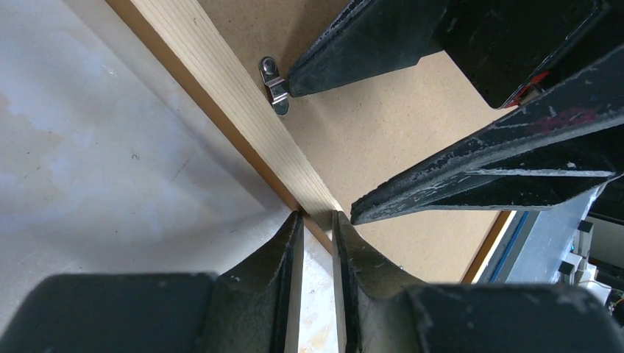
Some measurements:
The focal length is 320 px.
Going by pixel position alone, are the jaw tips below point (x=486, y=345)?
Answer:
No
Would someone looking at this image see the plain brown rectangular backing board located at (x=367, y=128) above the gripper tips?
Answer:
Yes
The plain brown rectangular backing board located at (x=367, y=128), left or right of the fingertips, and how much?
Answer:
Right: 2.6 centimetres
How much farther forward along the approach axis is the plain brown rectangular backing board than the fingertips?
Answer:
4.4 centimetres
